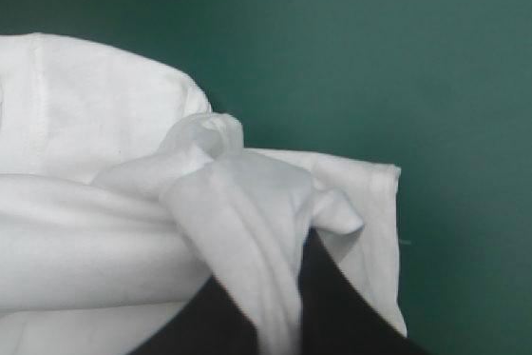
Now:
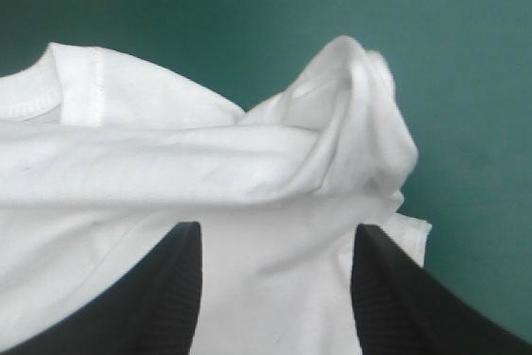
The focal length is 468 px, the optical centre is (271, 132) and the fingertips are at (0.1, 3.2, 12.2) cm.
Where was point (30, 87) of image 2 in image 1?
out of view
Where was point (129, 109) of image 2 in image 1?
[75, 92]
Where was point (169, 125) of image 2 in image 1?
[116, 103]
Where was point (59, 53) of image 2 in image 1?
out of view
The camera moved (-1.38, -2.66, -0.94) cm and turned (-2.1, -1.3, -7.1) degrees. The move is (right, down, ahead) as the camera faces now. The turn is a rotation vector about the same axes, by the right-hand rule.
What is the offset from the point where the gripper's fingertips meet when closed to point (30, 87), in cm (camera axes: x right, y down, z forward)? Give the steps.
Same point in image 1: out of view, so can't triangulate
Depth by eye: about 25.4 cm
Right of the camera: about -12.9 cm
Down from the camera: about -2.5 cm
Offset = (right, down, depth) - fingertips = (-12.9, -2.5, 25.4) - (0.1, 3.2, 12.2) = (-13.0, -5.7, 13.2) cm
Between the fingers? no
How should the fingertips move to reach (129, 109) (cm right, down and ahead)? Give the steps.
Same point in image 1: (75, 92)
Lens distortion: small
Corrected for the turn = (75, 92) rotated by (2.1, 1.3, 7.1) degrees = (94, 52)
Disparity in y = 52 - 109 = -57 px
Pixels from centre = 52 - 132 = -80 px
Depth = (focal length * move down - pixels from centre * move ahead) / disparity = (468 * (-2.66) - (-80) * (-0.94)) / (-57) = (-1244.88 - 75.2) / (-57) = -1320.08 / (-57) = 23.2 cm
Right of the camera = (x - centre x) * depth / focal length = (129 - 271) * 23.2 / 468 = -7.0 cm
Down from the camera = (y - centre y) * depth / focal length = (109 - 132) * 23.2 / 468 = -1.1 cm
Offset = (right, down, depth) - fingertips = (-7.0, -1.1, 23.2) - (0.1, 3.2, 12.2) = (-7.1, -4.3, 11.0) cm
Between the fingers? no
